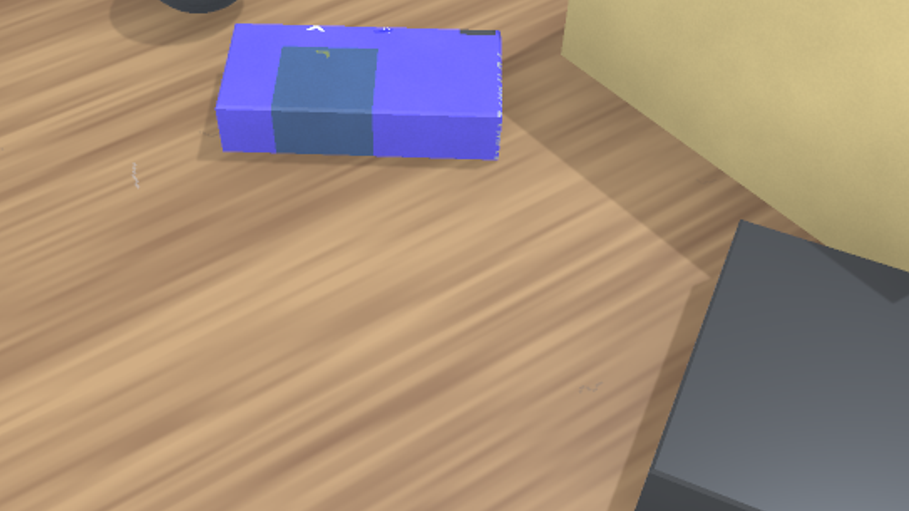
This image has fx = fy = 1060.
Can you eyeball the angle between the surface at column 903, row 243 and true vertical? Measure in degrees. 0°
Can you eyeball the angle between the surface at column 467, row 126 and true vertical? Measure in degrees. 0°
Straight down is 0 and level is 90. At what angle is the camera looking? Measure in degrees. 41°
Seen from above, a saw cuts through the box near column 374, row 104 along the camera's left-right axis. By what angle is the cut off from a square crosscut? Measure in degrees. 88°
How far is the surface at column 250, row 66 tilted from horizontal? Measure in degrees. 0°
